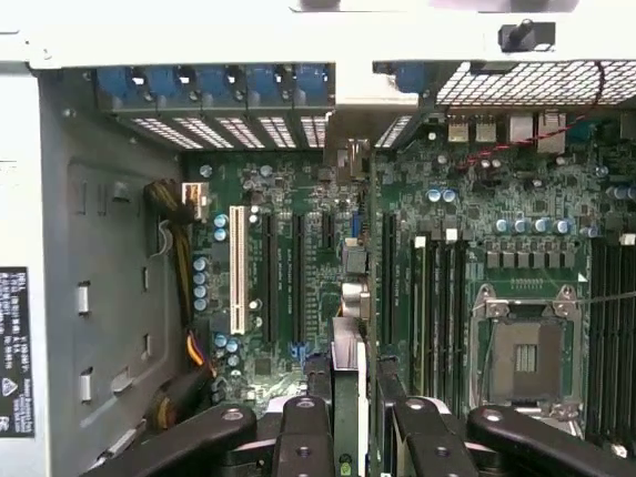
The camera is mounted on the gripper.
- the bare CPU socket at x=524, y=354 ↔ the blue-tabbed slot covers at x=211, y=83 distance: 261 mm
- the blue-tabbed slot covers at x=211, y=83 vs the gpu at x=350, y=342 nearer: the gpu
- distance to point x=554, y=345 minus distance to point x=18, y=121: 133 mm
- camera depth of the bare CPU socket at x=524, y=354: 295 mm
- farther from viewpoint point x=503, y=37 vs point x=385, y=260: point x=385, y=260
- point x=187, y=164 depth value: 303 mm
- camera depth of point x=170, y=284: 285 mm
